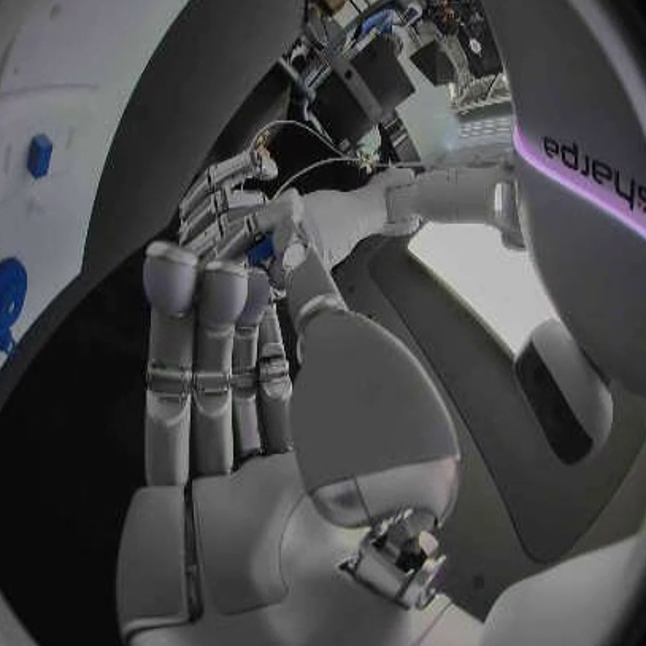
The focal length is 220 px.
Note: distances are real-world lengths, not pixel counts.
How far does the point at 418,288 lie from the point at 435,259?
0.952 ft

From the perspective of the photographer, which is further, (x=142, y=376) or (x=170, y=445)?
(x=142, y=376)

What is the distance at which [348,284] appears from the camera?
2.798 m

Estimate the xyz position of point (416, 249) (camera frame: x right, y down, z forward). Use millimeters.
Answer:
(1010, -622, 2133)

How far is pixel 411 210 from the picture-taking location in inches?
14.95

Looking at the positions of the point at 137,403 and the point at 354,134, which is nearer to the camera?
the point at 137,403

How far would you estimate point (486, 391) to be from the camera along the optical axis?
1.234m

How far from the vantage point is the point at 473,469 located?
3.604ft

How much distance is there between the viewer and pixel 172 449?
6.9cm

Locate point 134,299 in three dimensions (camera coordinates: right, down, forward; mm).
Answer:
(-790, -85, 670)

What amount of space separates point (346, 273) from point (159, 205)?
2.627 metres

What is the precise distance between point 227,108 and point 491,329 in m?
1.786

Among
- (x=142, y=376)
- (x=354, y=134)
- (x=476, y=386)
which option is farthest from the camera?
(x=476, y=386)

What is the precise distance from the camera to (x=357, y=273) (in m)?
2.725

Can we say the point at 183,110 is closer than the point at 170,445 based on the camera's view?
No

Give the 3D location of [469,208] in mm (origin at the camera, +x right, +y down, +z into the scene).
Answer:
(269, -164, 320)

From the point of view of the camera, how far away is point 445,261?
1.833 meters

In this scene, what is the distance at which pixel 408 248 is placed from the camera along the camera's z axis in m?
2.205

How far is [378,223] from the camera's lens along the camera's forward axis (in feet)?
1.239

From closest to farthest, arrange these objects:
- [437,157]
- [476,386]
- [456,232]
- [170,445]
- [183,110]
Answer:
[170,445] → [183,110] → [476,386] → [456,232] → [437,157]

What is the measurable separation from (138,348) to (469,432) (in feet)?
6.200

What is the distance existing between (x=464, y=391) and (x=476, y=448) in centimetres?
34.3

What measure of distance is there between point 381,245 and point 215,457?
2.774m
